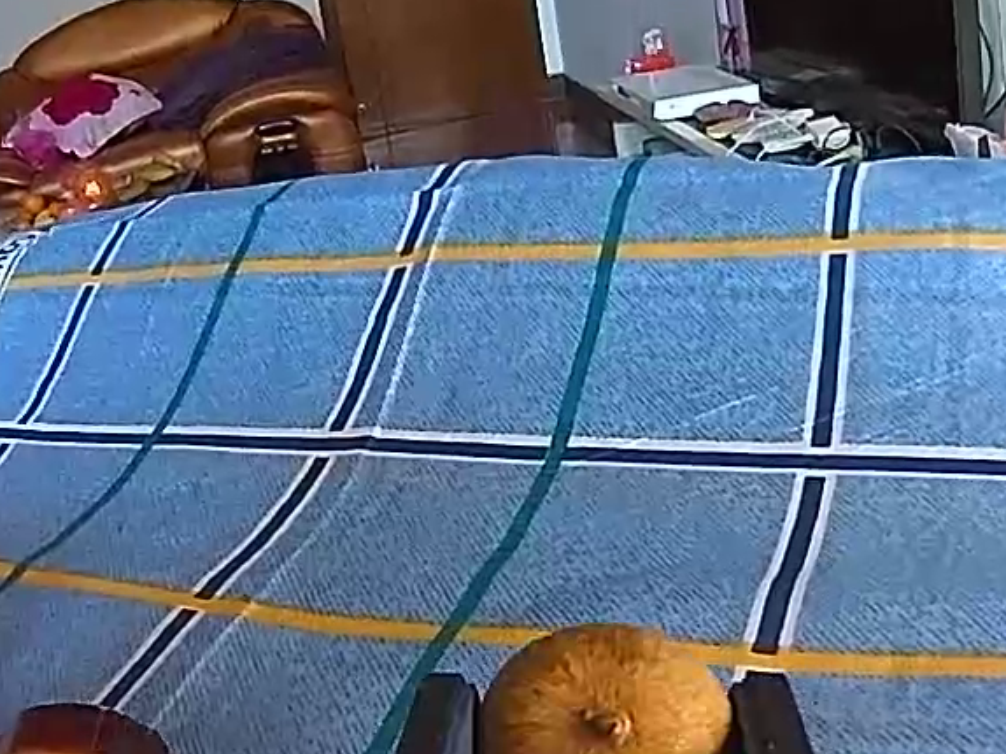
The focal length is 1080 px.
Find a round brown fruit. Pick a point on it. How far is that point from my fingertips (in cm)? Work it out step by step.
Where the fingertips would meet: pixel (602, 725), depth ≈ 12.9 cm
Round brown fruit: pixel (603, 726), depth ≈ 10.6 cm
Forward = object depth - fingertip depth = 10.6 - 12.9 = -2.3 cm
Right of the fingertips ≈ 0.0 cm
Down from the fingertips ≈ -0.6 cm
Straight-line distance = √(forward² + right² + down²) = √((-2.3)² + 0.0² + (-0.6)²) = 2.4 cm
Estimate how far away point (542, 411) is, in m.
0.333
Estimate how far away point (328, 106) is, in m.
3.239
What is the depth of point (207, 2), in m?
3.559
